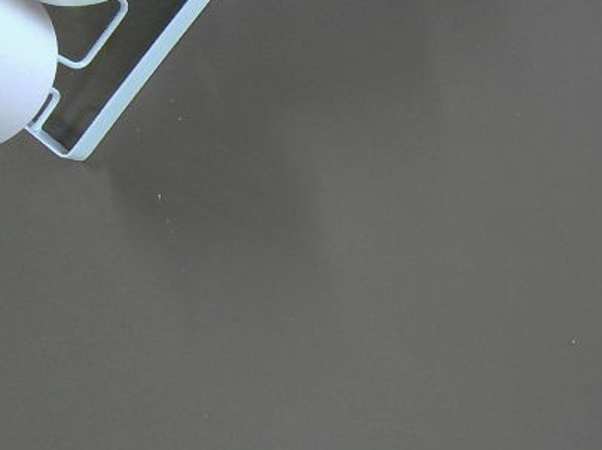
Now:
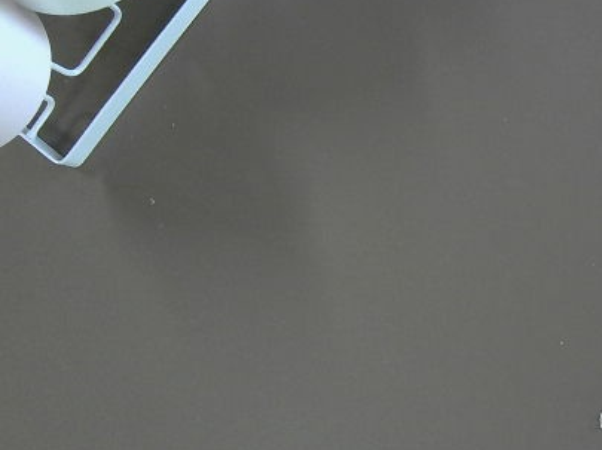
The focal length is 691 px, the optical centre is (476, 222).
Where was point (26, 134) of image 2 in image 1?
[30, 127]
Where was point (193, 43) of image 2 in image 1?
[201, 36]
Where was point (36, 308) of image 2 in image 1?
[41, 303]
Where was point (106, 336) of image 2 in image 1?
[112, 332]
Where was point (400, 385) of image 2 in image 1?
[410, 384]
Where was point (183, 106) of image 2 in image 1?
[191, 99]
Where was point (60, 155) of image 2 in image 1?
[65, 148]
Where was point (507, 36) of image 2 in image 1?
[520, 30]
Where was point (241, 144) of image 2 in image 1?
[249, 139]
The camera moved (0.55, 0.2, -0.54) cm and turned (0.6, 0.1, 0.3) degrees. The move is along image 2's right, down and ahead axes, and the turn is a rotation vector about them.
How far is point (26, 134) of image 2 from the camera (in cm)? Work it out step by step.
Match in image 1: (30, 127)
Lens distortion: small
Corrected for the turn = (30, 127) rotated by (-0.6, -0.1, -0.3) degrees = (28, 137)
Disparity in y = 137 - 134 = 3 px, too small to triangulate
Estimated depth ≈ 37.4 cm
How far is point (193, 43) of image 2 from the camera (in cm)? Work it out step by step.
Match in image 1: (201, 36)
Lens distortion: small
Corrected for the turn = (201, 36) rotated by (-0.6, -0.1, -0.3) degrees = (199, 45)
Disparity in x = 199 - 193 = 6 px, too small to triangulate
Estimated depth ≈ 38.0 cm
